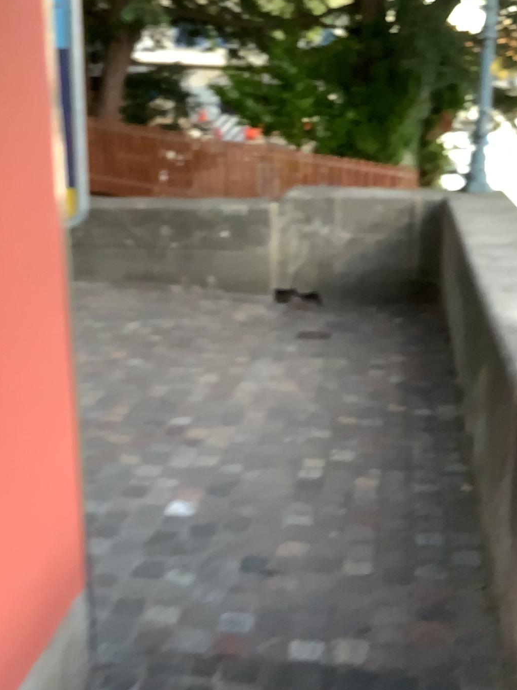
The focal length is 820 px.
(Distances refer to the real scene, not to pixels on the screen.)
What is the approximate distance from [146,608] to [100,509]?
62 centimetres

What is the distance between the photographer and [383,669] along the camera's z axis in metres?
2.13

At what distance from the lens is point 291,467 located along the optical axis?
128 inches

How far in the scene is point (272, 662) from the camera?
2153 millimetres

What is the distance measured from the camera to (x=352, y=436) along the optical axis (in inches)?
140

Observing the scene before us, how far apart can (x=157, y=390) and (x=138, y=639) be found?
1.94m

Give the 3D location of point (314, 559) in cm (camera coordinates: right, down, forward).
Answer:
(17, 66, 262)

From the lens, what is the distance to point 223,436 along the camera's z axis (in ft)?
11.6

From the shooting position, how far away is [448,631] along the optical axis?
228 centimetres

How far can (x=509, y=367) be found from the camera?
7.38ft

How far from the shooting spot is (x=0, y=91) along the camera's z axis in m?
1.41

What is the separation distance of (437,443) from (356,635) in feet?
4.42

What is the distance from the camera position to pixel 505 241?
4.06m

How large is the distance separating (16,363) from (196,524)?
139 cm

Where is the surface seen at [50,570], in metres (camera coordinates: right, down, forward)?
(-0.45, 0.48, 1.80)

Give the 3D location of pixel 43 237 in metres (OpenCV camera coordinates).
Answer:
(-0.44, -0.22, 1.66)
